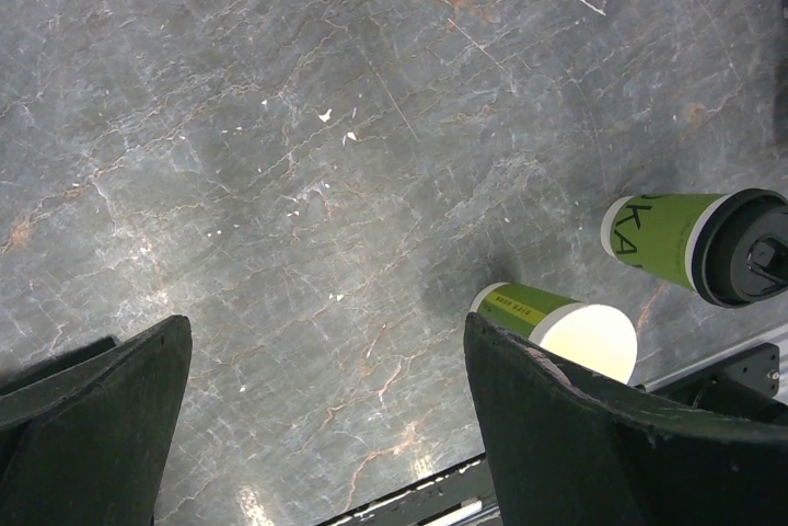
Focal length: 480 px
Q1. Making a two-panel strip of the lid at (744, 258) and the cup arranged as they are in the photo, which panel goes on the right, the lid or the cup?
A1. the lid

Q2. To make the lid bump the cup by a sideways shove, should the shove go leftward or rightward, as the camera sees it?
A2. leftward

